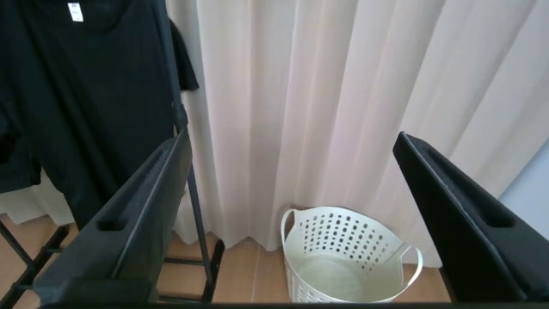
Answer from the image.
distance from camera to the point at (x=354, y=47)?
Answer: I'd say 69.2 centimeters.
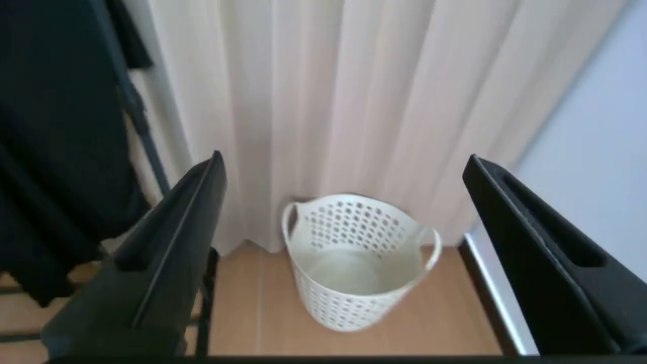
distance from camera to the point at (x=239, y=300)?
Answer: I'd say 111.9 centimeters.
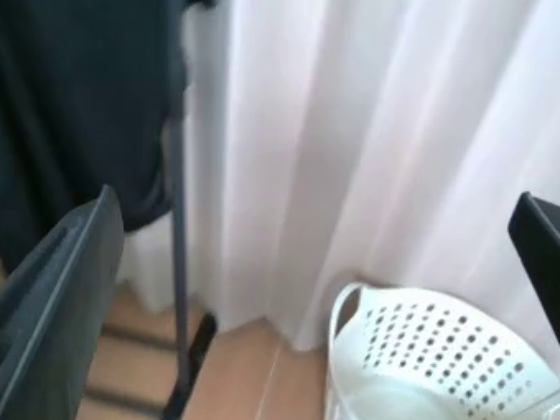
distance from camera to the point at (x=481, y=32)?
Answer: I'd say 70.1 centimeters.
